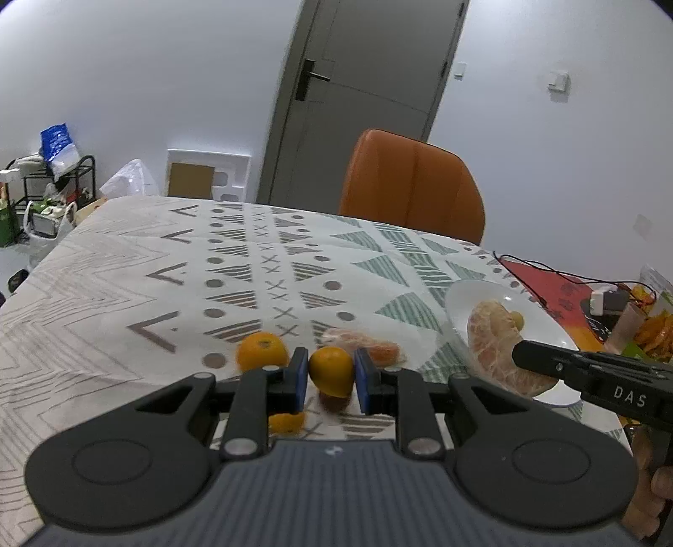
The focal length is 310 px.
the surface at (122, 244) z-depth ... 31.0 centimetres
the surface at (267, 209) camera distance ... 49.2 centimetres
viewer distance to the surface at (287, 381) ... 10.3 centimetres
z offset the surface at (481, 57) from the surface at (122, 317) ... 95.2 centimetres
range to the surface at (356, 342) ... 25.6 centimetres
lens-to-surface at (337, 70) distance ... 137.3 centimetres
